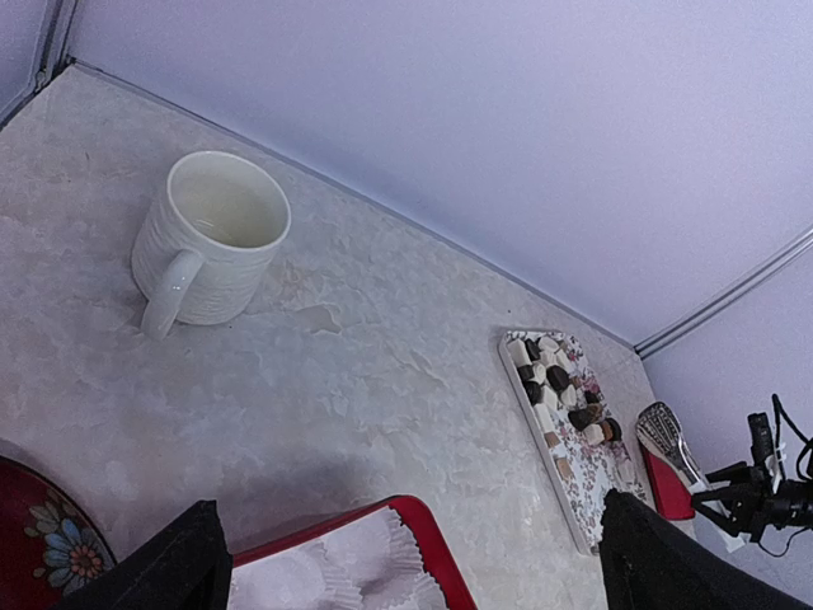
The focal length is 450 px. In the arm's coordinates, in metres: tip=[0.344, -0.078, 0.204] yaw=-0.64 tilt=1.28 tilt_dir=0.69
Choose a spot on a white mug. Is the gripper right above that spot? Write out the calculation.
White mug: at (212, 267)
Spot straight below the gripper: (201, 578)
Gap right in the picture ~ -0.051 m (as if seen from straight overhead; perspective puts the point's pixel right of the landing spot)
Gap up in the picture ~ 0.167 m
Picture right, in the arm's axes = (cos(yaw), sin(yaw)) = (cos(-0.64), sin(-0.64)) = (0.802, -0.597)
Picture up, in the arm's axes = (-sin(yaw), cos(yaw)) = (0.597, 0.802)
Move = gap right * picture right + gap up * picture up = -0.051 * (0.802, -0.597) + 0.167 * (0.597, 0.802) = (0.059, 0.164) m
Goal = tip + move = (0.344, -0.078) + (0.059, 0.164) = (0.403, 0.086) m
Length of the move = sqrt(0.059**2 + 0.164**2) = 0.174 m
Lined up (within 0.02 m)? 0.174 >= 0.02, so no
